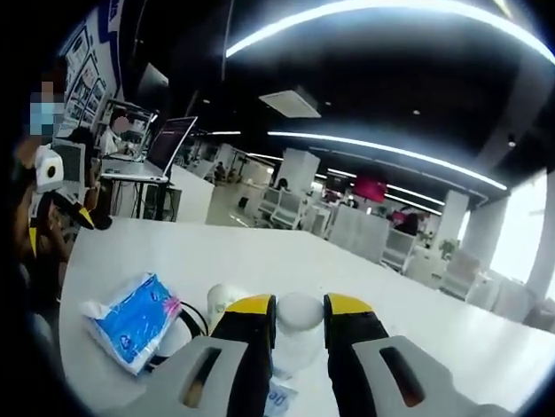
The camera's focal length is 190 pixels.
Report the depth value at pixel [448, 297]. Roughly 565 mm.
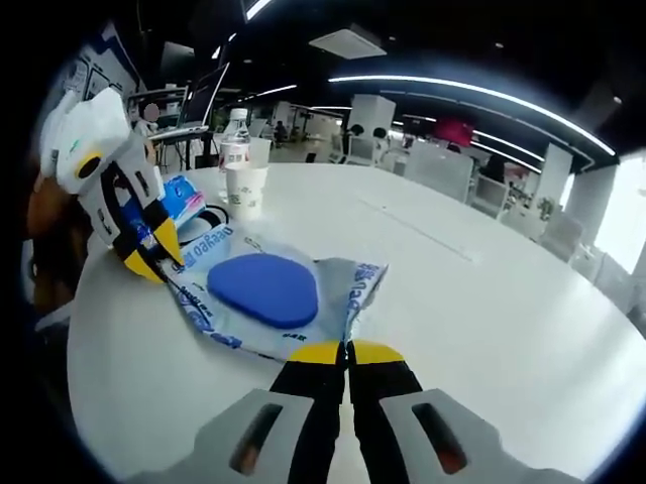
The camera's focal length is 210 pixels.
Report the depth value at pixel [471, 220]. Roughly 623 mm.
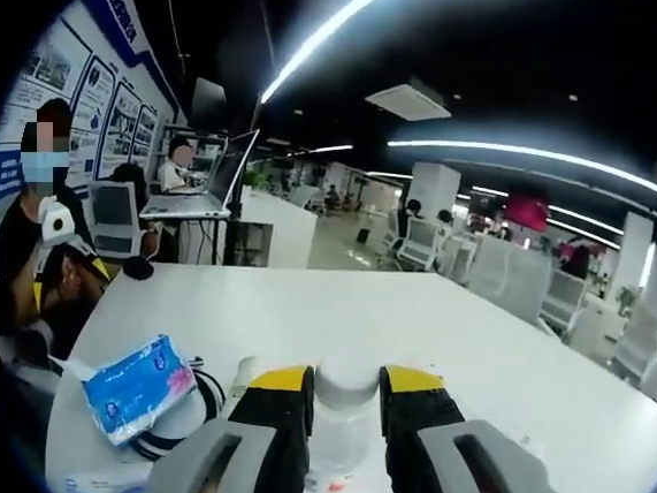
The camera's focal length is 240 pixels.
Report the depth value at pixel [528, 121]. Roughly 2014 mm.
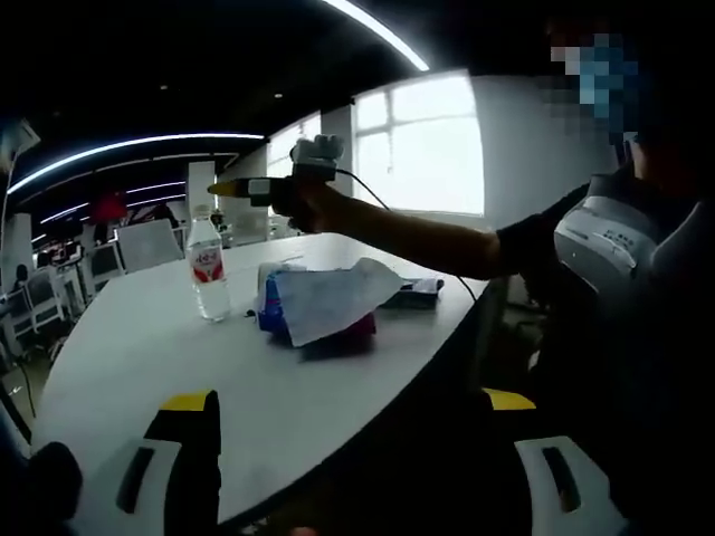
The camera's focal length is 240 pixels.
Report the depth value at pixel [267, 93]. Roughly 2645 mm.
